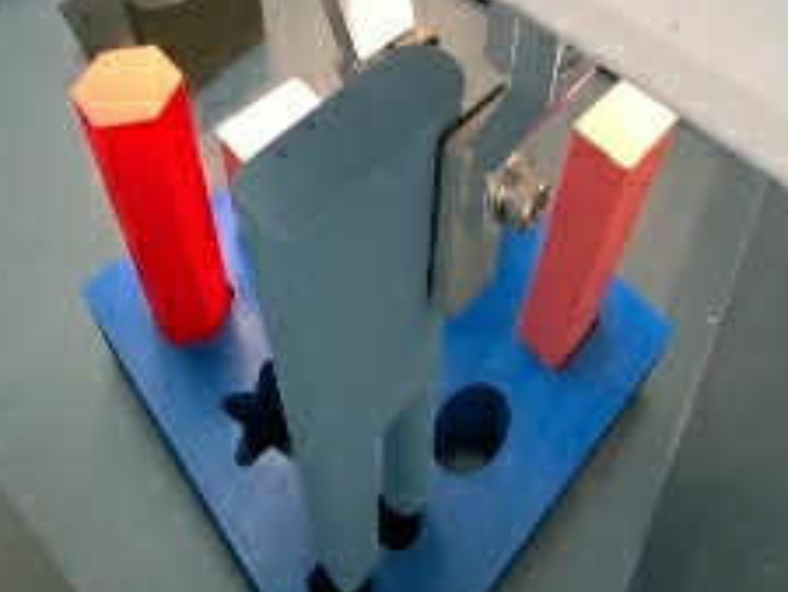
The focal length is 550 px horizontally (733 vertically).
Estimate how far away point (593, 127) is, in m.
0.209
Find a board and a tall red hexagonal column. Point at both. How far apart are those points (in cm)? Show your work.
Board: pixel (478, 555), depth ≈ 23.8 cm
Tall red hexagonal column: pixel (159, 197), depth ≈ 22.3 cm
Difference in the image plane ≈ 17.4 cm
Depth difference = 23.8 - 22.3 = 1.5 cm
Distance = sqrt(difference in the image plane^2 + depth difference^2) = sqrt(17.4^2 + 1.5^2) = 17.5 cm
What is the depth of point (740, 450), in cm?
26.6
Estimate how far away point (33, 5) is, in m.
0.494
